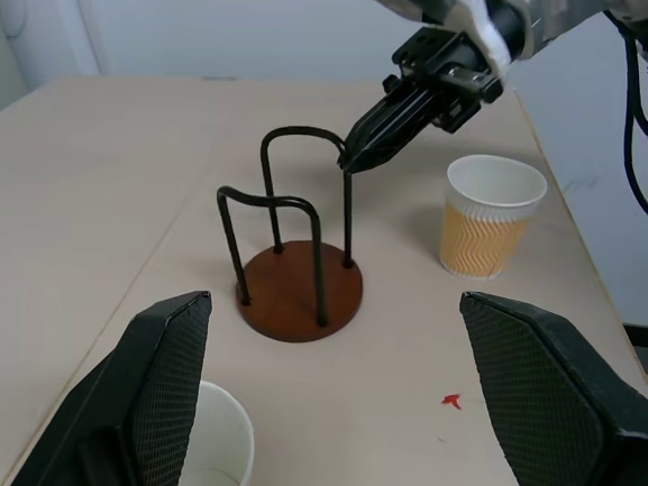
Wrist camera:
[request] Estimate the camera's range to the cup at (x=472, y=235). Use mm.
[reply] I'd estimate 336 mm.
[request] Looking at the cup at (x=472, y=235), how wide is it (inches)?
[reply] 2.3 in or so.
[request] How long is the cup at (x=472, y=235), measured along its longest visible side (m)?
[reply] That's around 0.100 m.
